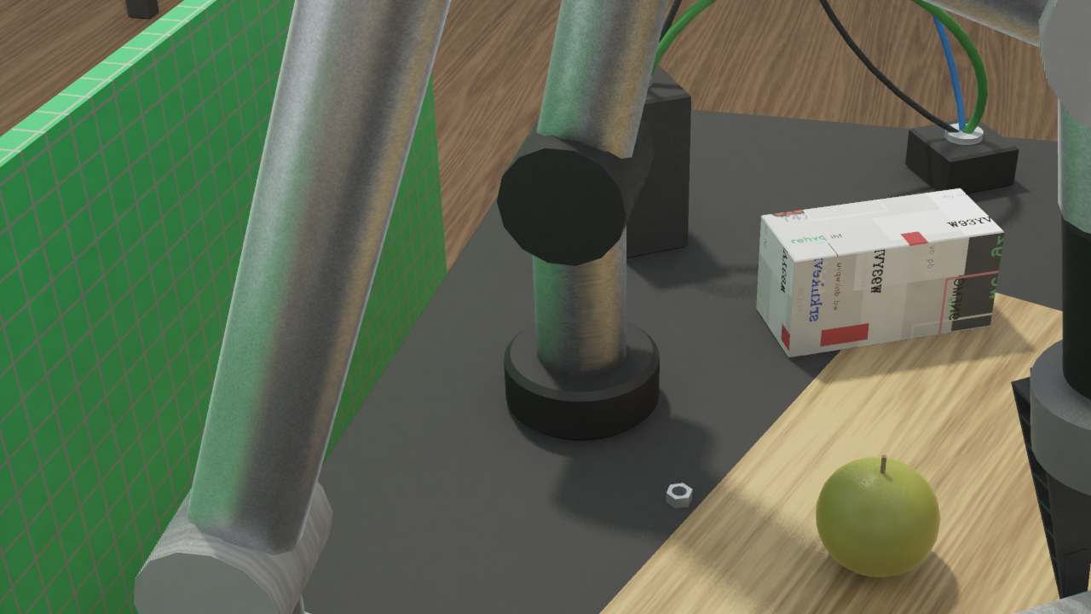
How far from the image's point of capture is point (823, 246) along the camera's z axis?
91.0cm

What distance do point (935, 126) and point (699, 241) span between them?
22.3cm

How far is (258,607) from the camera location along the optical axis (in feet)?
1.98

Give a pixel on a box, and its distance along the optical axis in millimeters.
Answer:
(877, 271), 913 millimeters

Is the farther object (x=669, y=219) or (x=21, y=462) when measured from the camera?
(x=669, y=219)

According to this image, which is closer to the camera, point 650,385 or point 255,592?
point 255,592

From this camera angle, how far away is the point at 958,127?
112.3 centimetres

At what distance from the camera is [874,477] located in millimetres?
740

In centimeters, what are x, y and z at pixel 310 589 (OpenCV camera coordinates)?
(-12.2, 14.7, 76.7)

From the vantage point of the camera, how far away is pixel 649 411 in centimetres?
88.0

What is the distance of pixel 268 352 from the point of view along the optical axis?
0.55 meters

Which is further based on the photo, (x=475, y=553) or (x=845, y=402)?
(x=845, y=402)

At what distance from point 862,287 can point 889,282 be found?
18 millimetres

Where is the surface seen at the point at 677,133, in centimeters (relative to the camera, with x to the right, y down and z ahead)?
(9.0, -11.8, 100.5)

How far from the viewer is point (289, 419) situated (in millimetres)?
564

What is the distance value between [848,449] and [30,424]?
45.4cm

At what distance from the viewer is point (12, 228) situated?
0.75 metres

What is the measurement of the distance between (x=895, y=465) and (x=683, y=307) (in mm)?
267
